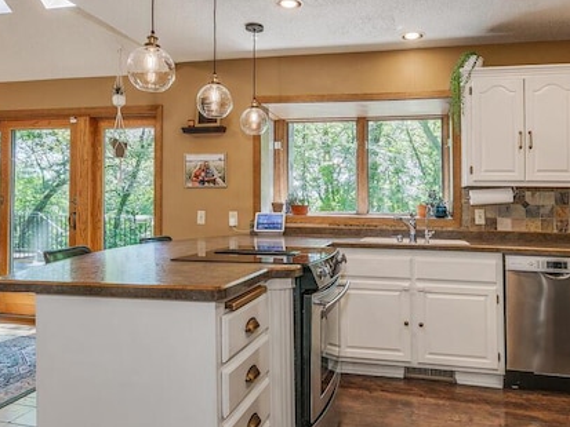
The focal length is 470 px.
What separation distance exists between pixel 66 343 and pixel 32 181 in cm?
390

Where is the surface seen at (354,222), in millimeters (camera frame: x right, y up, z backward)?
(585, -76, -3971)

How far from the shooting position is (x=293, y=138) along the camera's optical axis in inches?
173

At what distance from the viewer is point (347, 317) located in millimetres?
3299

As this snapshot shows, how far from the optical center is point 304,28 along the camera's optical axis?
3294 mm

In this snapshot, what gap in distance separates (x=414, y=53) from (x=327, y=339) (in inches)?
99.3

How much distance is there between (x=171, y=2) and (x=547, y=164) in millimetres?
2675

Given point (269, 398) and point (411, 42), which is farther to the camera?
point (411, 42)

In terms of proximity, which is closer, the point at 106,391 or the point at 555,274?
the point at 106,391

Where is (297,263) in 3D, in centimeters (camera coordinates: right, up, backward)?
(5, -20, -193)

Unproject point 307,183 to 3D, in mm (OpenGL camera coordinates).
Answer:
(207, 271, -4327)

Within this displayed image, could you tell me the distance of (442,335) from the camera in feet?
10.2

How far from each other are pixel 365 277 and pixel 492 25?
193 cm

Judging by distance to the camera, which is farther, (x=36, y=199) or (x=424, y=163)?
(x=36, y=199)

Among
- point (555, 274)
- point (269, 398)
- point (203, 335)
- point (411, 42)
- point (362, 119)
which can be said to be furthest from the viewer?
point (362, 119)

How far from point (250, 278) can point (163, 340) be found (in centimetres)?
34

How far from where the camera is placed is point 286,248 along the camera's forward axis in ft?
8.48

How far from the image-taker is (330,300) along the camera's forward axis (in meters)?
2.18

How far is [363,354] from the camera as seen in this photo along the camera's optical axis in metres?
3.26

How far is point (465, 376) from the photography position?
313cm

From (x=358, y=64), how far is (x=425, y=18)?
80 cm

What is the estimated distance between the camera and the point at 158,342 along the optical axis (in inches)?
57.5

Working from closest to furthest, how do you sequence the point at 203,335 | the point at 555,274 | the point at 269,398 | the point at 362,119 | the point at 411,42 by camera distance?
the point at 203,335, the point at 269,398, the point at 555,274, the point at 411,42, the point at 362,119
